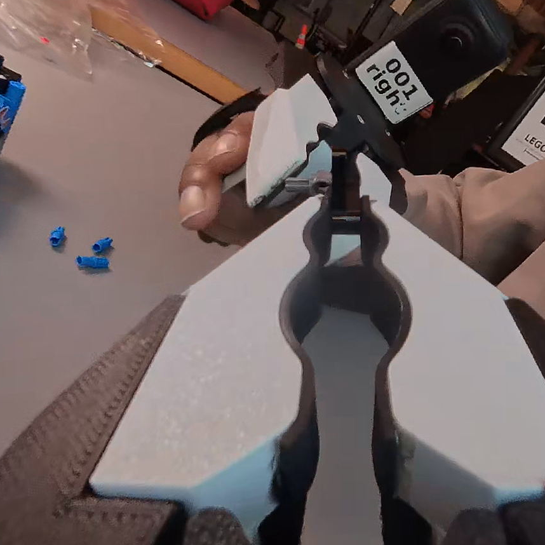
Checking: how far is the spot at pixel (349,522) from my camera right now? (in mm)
221 mm.
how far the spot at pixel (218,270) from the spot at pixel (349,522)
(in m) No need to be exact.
0.16 m.
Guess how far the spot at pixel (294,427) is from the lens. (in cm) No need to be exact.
7 cm.
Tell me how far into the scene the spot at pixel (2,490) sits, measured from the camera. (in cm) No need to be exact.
7 cm.
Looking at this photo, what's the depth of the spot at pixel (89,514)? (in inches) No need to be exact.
3 in.
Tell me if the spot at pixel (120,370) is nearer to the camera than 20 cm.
Yes.
